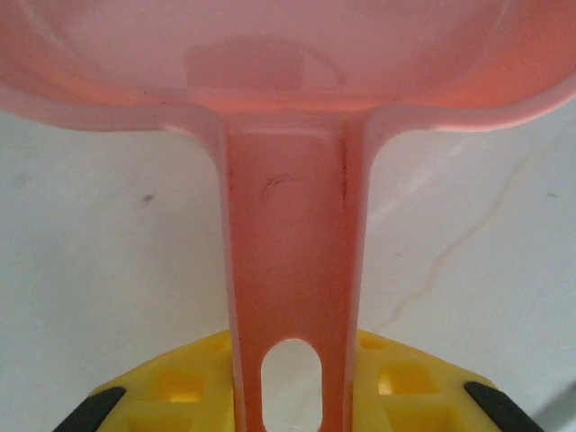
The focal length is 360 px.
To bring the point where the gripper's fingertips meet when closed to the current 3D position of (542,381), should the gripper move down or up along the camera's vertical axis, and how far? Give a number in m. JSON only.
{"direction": "down", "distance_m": 0.025}

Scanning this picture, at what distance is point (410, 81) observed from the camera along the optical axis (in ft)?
0.285

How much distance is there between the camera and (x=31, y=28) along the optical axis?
0.252 feet

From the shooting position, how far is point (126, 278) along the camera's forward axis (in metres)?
0.096

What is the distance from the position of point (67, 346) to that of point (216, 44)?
9.1 centimetres

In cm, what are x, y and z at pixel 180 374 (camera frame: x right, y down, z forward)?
(-2.3, 3.3, 7.3)

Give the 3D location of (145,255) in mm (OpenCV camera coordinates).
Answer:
(-39, 11, 96)

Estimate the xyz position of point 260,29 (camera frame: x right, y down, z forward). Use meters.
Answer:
(-0.007, -0.044, 0.083)

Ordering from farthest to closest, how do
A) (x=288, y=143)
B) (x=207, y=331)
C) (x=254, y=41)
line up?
(x=207, y=331)
(x=254, y=41)
(x=288, y=143)

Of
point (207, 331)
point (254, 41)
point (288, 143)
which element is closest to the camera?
point (288, 143)

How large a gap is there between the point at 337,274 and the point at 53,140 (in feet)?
0.247

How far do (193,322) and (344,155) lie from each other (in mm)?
69

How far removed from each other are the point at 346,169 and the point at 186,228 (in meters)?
0.052

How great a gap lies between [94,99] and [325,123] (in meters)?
0.051

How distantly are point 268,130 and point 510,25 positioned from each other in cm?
6.9

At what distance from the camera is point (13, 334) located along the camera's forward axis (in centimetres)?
9.6

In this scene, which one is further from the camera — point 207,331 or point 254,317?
point 207,331

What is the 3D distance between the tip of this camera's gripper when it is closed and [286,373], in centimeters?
2.2

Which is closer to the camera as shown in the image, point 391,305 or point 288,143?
point 288,143

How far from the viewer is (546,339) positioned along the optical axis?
122 millimetres

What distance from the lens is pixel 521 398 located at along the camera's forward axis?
4.98 inches

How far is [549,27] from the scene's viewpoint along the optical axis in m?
0.076

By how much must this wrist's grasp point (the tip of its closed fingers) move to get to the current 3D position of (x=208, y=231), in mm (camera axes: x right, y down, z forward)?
(-23, -30, 3)

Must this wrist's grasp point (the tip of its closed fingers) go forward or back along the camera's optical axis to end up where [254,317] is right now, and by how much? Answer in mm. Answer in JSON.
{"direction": "back", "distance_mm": 24}

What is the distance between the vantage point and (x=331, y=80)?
86 millimetres

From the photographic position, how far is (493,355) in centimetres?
12.0

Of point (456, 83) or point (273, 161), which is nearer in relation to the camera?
point (273, 161)
